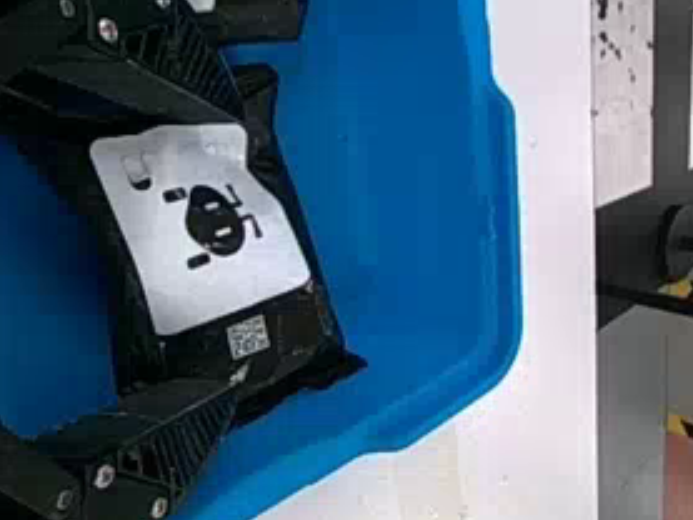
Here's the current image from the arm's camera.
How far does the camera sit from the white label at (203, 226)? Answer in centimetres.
It's 17.3 cm away.
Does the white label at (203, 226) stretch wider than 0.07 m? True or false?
false
